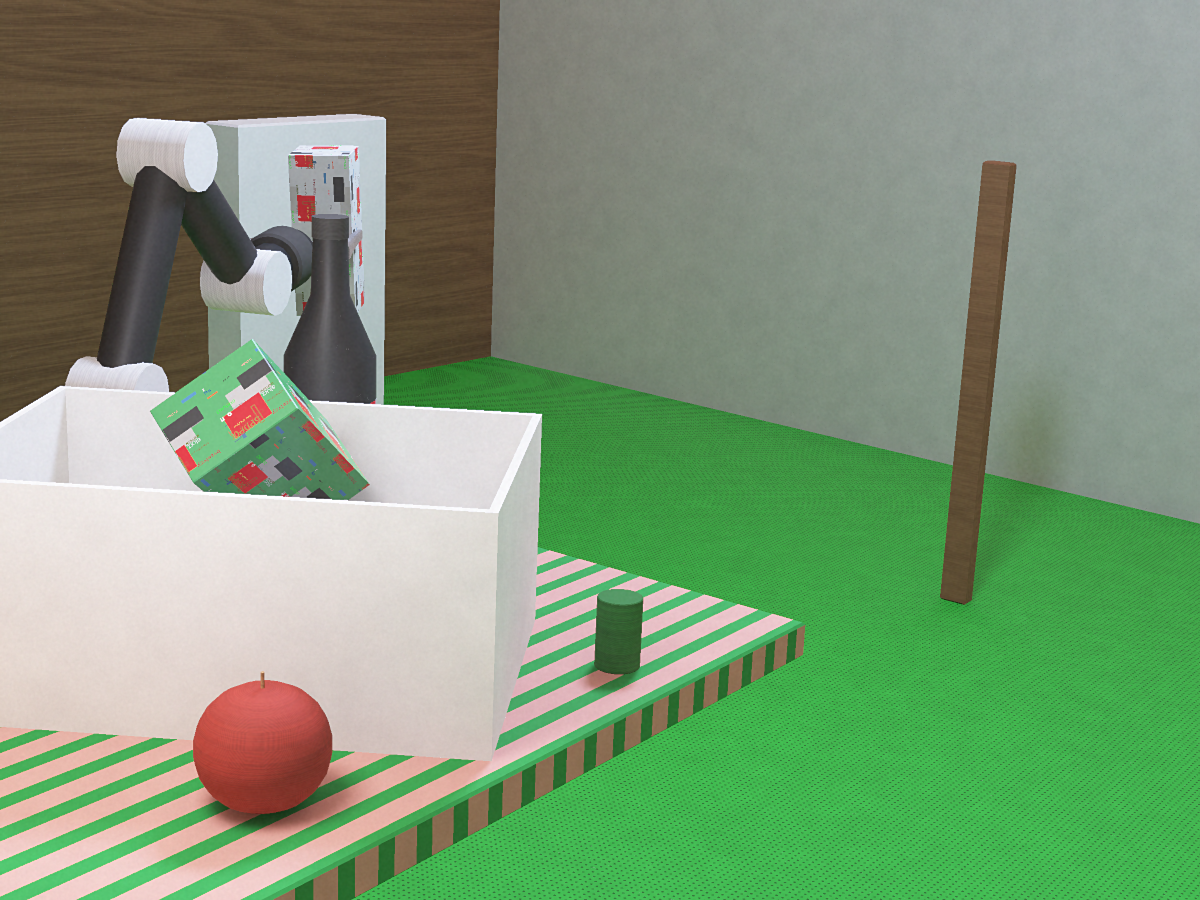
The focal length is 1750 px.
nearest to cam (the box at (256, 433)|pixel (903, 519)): the box at (256, 433)
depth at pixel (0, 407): 4.19 m
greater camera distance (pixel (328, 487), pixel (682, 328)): pixel (682, 328)
